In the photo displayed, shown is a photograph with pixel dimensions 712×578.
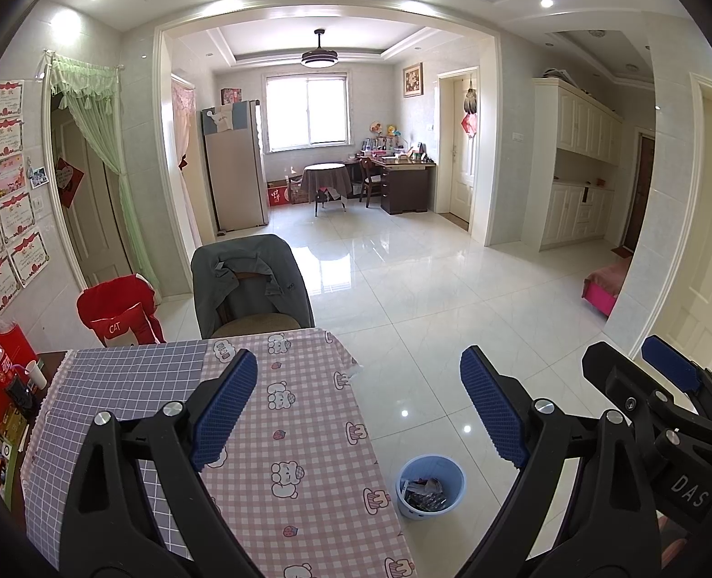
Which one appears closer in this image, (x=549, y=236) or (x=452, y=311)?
(x=452, y=311)

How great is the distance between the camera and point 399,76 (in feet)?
12.725

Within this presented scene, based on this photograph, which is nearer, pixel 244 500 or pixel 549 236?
pixel 244 500

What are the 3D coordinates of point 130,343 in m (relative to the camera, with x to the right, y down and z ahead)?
(-0.952, 0.244, 0.883)

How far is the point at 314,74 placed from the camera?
3.729 meters

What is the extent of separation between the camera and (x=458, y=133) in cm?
325.5

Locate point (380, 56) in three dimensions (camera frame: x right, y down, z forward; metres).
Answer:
(0.400, -3.902, 3.521)

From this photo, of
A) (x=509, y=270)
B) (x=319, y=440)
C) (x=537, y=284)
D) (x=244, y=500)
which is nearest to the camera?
(x=244, y=500)

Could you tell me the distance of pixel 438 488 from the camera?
0.855 m

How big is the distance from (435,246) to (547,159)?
66.55 inches

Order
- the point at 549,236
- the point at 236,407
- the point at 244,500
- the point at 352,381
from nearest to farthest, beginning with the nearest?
the point at 236,407 < the point at 244,500 < the point at 352,381 < the point at 549,236

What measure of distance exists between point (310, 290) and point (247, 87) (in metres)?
3.831

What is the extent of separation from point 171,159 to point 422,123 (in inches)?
139.00

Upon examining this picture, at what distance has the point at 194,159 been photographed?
2.633 meters

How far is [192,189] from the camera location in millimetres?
2734

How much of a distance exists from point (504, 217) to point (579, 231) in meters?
1.340

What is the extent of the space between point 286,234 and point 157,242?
1689 mm

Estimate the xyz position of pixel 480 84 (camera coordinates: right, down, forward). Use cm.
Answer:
(135.1, -218.6, 219.5)

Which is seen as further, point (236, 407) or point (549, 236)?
point (549, 236)

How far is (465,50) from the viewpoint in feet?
7.480

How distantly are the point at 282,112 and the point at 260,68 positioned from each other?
3.106 ft

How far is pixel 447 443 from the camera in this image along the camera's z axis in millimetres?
1106

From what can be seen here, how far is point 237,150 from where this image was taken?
3.056 meters
